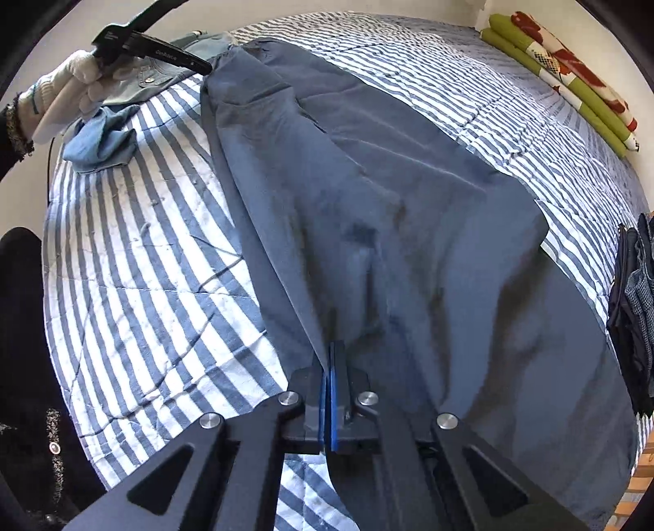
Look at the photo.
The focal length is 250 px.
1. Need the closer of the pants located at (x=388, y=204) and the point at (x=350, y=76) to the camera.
the pants located at (x=388, y=204)
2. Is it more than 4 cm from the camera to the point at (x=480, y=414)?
yes
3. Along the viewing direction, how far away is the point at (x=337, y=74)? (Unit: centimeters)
19.9 cm
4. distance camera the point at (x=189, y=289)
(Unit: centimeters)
13.3 cm
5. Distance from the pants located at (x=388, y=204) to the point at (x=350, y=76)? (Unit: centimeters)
18.2 cm
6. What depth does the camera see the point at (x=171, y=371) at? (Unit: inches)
4.6 in
